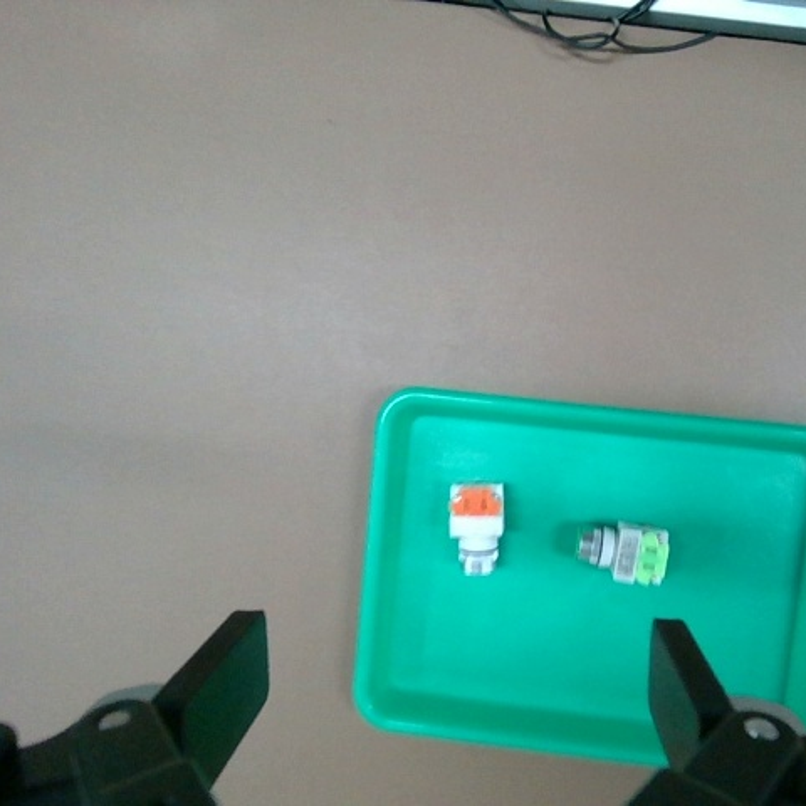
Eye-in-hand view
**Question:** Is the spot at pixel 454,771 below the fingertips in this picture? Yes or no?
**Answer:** yes

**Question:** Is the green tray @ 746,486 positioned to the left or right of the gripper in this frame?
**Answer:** right

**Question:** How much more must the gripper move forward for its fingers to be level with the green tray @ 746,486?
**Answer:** 309 mm

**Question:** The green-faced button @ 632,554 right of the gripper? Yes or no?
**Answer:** yes

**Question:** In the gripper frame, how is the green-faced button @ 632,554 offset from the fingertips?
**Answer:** right by 101 mm; down by 63 mm; forward by 282 mm

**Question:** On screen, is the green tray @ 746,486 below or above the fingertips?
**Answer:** above

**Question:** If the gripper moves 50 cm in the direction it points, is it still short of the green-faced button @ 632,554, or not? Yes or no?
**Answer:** no

